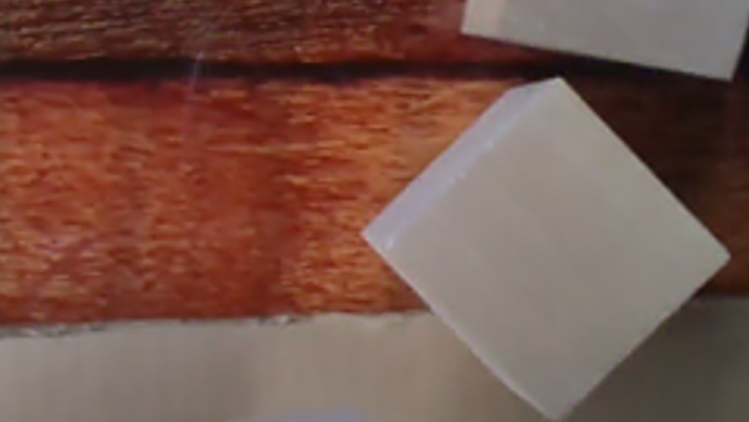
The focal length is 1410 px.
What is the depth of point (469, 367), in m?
0.402
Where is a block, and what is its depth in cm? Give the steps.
Pixel: (538, 232)
Opposite edges: (457, 330), (634, 158)
Size in pixels = √((634 - 457)² + (330 - 158)²) = 247 px
Physical size ≈ 6.0 cm
Distance = focal length × physical size / size in pixels = 1410 × 6.0 / 247 = 34.3 cm
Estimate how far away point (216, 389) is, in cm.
40.1
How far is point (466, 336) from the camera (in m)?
0.350
